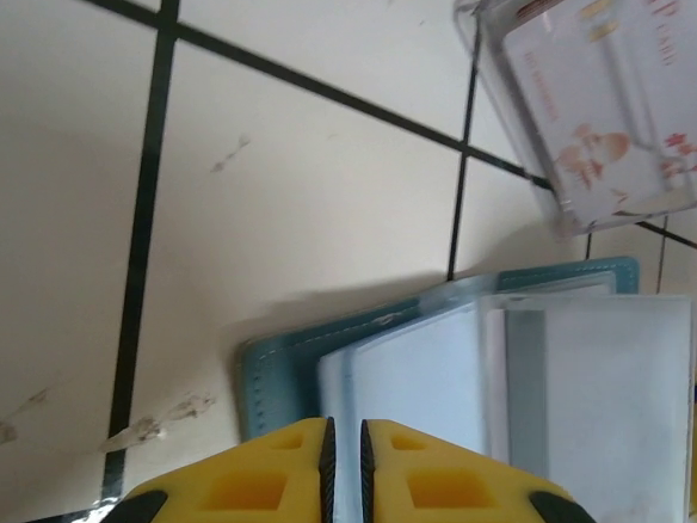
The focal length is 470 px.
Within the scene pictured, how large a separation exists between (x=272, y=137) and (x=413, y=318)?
0.064 metres

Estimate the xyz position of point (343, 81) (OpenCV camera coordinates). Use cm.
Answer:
(-0.1, -4.8, 12.5)

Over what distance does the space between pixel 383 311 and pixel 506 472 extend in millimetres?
67

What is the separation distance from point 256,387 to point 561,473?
96 millimetres

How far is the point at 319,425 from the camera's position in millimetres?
86

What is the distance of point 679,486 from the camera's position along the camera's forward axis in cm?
13.8

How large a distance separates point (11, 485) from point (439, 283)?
121mm

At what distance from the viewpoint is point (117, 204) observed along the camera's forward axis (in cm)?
9.2

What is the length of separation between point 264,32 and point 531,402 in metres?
0.130

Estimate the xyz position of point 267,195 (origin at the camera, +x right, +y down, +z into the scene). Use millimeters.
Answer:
(-19, -16, 113)

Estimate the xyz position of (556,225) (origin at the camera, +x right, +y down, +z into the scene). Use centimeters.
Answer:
(8.8, -1.5, 20.0)

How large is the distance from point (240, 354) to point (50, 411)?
1.55 inches

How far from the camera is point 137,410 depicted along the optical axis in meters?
0.096

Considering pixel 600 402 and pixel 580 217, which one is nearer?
pixel 600 402

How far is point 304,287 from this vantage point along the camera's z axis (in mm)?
121

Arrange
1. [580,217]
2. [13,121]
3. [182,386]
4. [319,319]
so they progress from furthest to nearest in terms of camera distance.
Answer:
[580,217], [319,319], [182,386], [13,121]

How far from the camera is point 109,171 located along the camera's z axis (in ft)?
0.297

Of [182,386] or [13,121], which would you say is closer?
[13,121]

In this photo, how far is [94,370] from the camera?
91mm

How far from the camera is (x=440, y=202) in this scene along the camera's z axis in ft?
0.502

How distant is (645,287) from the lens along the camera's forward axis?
0.271 m

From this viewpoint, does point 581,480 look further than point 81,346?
Yes

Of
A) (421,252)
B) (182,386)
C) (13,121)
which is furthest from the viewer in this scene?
(421,252)
